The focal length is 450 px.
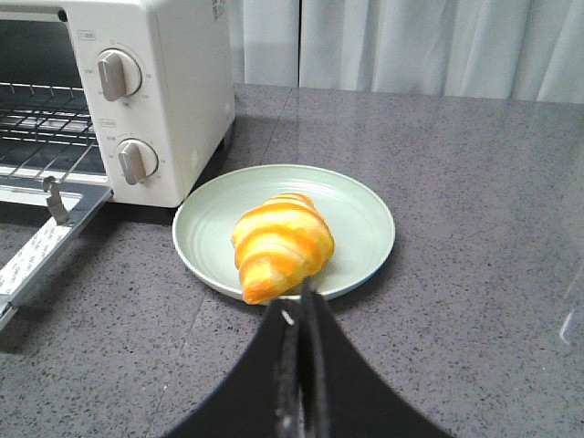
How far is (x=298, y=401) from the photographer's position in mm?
99

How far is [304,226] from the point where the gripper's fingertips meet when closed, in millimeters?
225

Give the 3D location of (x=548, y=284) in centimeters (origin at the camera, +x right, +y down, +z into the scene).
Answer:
(21.6, 6.3, 37.7)

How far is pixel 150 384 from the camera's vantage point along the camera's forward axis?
0.30 meters

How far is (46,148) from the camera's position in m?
0.51

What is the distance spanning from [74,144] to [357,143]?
0.34 m

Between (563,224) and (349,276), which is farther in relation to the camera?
(563,224)

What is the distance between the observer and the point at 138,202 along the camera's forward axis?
416 mm

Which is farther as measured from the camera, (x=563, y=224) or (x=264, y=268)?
(x=563, y=224)

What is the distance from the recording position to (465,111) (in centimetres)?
67.4

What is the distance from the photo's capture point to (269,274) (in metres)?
0.31

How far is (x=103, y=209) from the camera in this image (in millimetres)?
458

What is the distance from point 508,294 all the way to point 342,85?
46.9 cm

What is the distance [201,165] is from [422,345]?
26.5cm

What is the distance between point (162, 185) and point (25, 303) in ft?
0.46

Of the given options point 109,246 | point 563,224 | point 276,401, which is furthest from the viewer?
point 563,224

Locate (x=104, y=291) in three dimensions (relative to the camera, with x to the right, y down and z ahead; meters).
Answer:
(-0.149, 0.067, 0.365)

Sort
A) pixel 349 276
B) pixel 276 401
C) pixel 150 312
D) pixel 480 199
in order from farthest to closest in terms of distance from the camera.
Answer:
1. pixel 480 199
2. pixel 349 276
3. pixel 150 312
4. pixel 276 401

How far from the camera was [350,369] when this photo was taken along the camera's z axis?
0.259 feet

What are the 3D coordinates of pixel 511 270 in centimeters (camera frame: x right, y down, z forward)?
(19.2, 5.3, 39.0)

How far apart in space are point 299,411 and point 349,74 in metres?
0.68

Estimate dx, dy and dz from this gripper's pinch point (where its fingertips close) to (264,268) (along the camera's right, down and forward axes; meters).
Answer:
(-0.020, 0.010, 0.198)

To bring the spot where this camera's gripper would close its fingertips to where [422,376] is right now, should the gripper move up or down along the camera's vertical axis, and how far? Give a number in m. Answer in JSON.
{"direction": "down", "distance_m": 0.081}

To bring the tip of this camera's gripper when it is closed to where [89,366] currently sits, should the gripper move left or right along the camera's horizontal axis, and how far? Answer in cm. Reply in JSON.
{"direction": "left", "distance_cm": 13.9}

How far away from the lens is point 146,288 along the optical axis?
1.210ft

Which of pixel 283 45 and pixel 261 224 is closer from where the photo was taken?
pixel 261 224

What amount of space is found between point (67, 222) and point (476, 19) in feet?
1.96
